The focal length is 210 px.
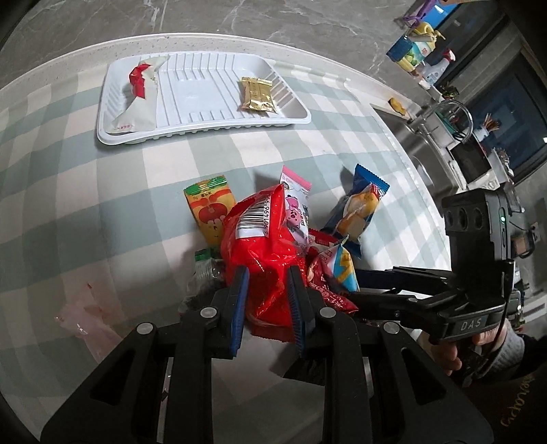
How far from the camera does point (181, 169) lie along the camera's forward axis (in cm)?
19.9

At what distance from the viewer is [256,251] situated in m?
0.132

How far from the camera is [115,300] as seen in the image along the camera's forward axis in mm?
129

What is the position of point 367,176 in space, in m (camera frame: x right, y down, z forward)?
(0.141, -0.061, 0.270)

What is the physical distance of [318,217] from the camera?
0.799ft

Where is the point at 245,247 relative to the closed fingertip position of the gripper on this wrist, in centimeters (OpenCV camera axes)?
(-1.3, -1.7, 0.0)

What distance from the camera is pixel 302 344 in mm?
67

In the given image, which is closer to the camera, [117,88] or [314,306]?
[314,306]

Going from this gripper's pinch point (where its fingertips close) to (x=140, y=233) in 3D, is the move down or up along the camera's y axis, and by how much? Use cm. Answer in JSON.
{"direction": "up", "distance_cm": 2.3}

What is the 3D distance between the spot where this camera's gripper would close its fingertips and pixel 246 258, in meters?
0.017

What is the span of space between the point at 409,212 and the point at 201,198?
376 mm

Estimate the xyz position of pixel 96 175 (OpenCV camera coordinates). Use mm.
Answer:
(-171, -44, 157)

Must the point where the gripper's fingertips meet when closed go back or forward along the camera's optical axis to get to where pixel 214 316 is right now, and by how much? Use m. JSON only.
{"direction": "back", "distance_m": 0.056}

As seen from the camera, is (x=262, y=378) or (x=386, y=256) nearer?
(x=262, y=378)

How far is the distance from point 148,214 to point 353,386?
0.620 feet

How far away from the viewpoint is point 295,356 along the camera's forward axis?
16.8 cm

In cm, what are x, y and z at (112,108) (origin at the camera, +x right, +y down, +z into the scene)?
(-18.4, -13.2, 17.6)

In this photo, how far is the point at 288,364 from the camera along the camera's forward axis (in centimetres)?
16.2

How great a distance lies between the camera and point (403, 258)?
11.25 inches

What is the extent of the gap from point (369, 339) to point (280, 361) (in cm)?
13.1

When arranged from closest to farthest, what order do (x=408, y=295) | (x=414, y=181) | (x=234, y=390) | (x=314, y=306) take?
(x=314, y=306) → (x=408, y=295) → (x=234, y=390) → (x=414, y=181)

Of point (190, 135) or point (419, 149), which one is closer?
point (190, 135)

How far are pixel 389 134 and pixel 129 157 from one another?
1.922 ft

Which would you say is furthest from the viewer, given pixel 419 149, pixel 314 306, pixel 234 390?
pixel 419 149

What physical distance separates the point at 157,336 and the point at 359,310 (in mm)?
123

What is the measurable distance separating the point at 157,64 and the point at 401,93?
939 millimetres

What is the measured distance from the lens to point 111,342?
113 millimetres
